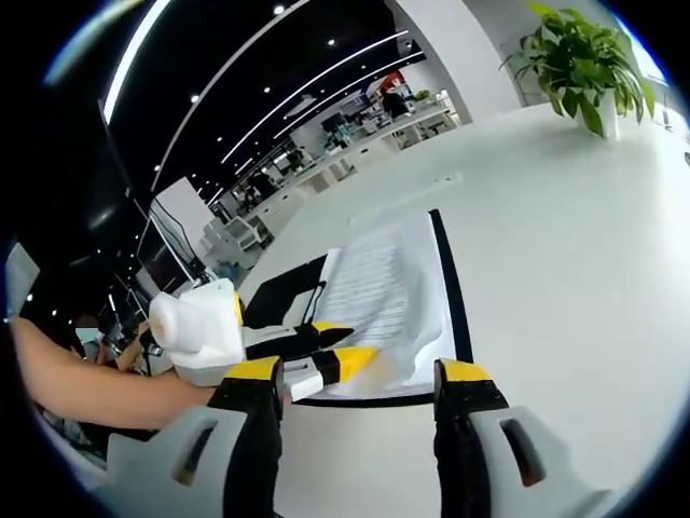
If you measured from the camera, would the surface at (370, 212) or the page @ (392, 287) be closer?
The page @ (392, 287)

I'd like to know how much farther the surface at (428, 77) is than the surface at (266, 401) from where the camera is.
Around 433.3cm

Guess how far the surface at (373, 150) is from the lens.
Around 219.1cm

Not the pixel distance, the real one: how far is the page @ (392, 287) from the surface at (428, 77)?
Around 686.1cm

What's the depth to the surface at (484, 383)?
Around 7.5cm

